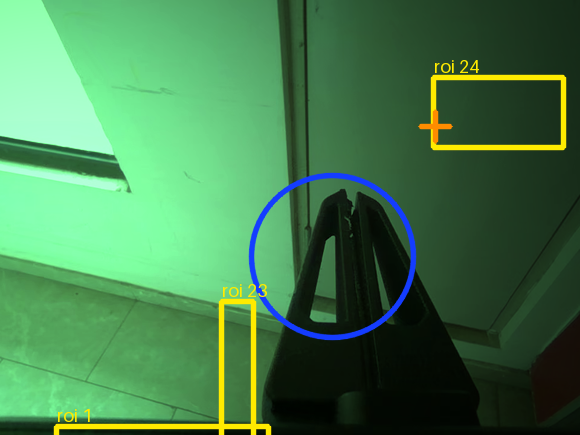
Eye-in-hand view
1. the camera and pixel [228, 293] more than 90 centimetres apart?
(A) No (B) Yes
B
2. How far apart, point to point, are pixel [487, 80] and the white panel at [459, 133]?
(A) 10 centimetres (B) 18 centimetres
A
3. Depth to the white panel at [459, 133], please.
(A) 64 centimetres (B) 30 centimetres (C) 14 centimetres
A
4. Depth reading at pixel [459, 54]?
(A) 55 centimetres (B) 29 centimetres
A
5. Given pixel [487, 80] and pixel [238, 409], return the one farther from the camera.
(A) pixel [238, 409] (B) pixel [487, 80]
A
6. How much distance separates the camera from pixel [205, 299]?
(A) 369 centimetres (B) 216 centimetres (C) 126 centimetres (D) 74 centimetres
C
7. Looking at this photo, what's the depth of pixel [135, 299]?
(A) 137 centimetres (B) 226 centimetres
A
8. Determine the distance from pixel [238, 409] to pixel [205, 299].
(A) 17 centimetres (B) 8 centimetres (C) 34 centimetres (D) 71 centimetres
C
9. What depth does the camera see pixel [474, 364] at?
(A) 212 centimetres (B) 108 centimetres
B
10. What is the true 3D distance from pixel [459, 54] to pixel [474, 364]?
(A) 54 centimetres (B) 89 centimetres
B
